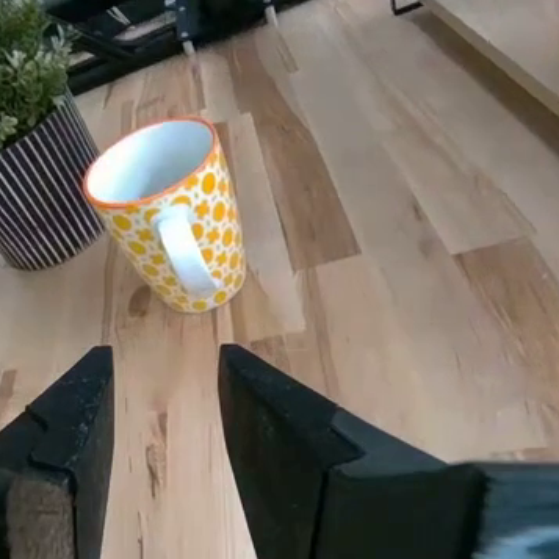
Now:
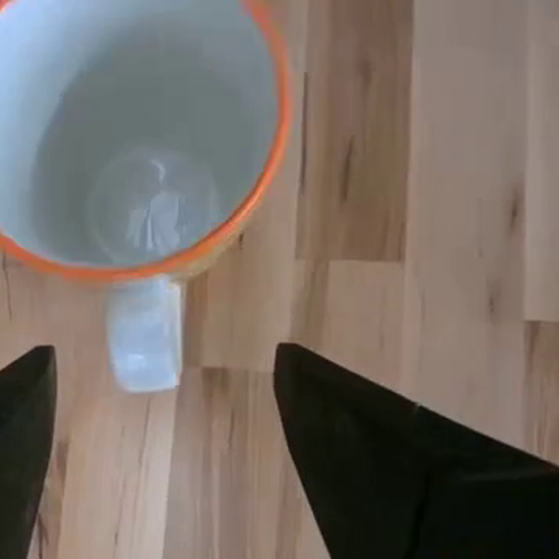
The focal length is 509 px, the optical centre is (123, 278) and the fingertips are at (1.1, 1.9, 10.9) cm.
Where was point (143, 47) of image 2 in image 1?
[171, 165]
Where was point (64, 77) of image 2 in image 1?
[138, 188]
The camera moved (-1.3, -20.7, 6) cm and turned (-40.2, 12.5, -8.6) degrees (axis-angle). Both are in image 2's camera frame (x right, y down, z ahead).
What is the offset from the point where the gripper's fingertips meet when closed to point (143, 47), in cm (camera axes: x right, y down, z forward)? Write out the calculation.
In image 1: (171, 165)
Lens distortion: small
Without the rotation = (171, 165) rotated by (40.2, -12.5, 8.6) degrees = (115, -383)
Parallax in y = -383 - 47 = -430 px
Pixels from centre = -383 - 278 = -661 px
Depth = (focal length * move down - pixels from centre * move ahead) / parallax = (509 * (-20.7) - (-661) * 6) / (-430) = (-10536.3 - (-3966)) / (-430) = -6570.3 / (-430) = 15.3 cm
Right of the camera = (x - centre x) * depth / focal length = (143 - 123) * 15.3 / 509 = 0.6 cm
Down from the camera = (y - centre y) * depth / focal length = (47 - 278) * 15.3 / 509 = -6.9 cm
Offset = (right, down, depth) - fingertips = (0.6, -6.9, 15.3) - (1.1, 1.9, 10.9) = (-0.5, -8.8, 4.4) cm
Between the fingers? no
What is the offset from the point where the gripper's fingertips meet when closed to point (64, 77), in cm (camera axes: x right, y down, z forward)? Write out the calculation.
In image 1: (138, 188)
Lens distortion: small
Without the rotation = (138, 188) rotated by (40.2, -12.5, 8.6) degrees = (57, -346)
Parallax in y = -346 - 77 = -423 px
Pixels from centre = -346 - 278 = -624 px
Depth = (focal length * move down - pixels from centre * move ahead) / parallax = (509 * (-20.7) - (-624) * 6) / (-423) = (-10536.3 - (-3744)) / (-423) = -6792.3 / (-423) = 16.1 cm
Right of the camera = (x - centre x) * depth / focal length = (64 - 123) * 16.1 / 509 = -1.9 cm
Down from the camera = (y - centre y) * depth / focal length = (77 - 278) * 16.1 / 509 = -6.4 cm
Offset = (right, down, depth) - fingertips = (-1.9, -6.4, 16.1) - (1.1, 1.9, 10.9) = (-3.0, -8.3, 5.2) cm
Between the fingers? no
